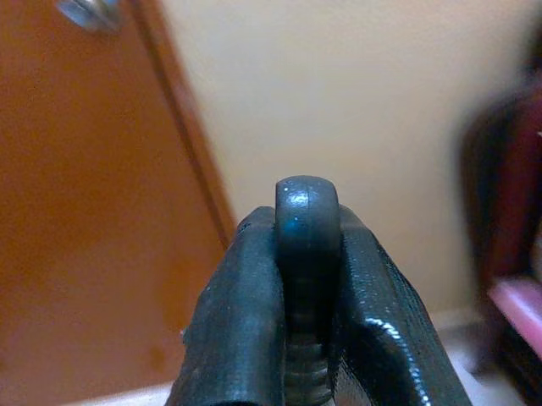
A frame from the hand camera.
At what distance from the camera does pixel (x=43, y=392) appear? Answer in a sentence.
The z-distance from the camera to pixel (x=43, y=392) is 92.9 cm.
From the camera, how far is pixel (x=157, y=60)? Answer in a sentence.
Along the camera's viewing axis, pixel (x=157, y=60) is 51.9 cm out.
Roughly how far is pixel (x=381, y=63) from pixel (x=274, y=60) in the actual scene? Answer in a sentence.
Taking depth into account, pixel (x=381, y=63) and pixel (x=274, y=60) are 16.2 cm apart.
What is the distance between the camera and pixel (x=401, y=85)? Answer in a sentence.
Pixel (x=401, y=85) lies at roughly 54.0 cm from the camera.
